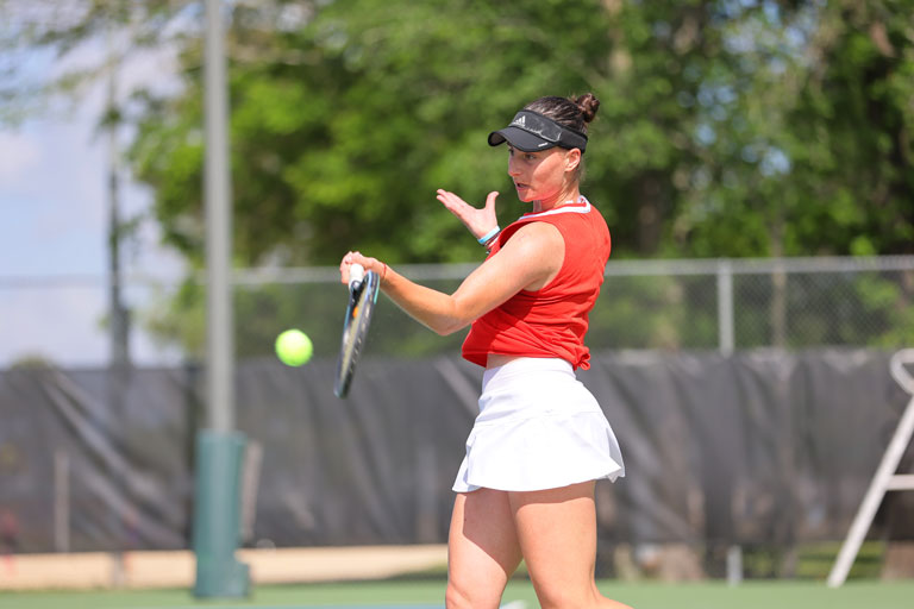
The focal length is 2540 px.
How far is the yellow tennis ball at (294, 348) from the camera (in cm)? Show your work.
Opposite edges: (274, 347), (313, 347)
Physical span ≈ 11.3 cm
Apparent span = 313 − 274 = 39 px
Depth = focal length × physical span ÷ apparent span = 2540 × 11.3 ÷ 39 = 735.9 cm
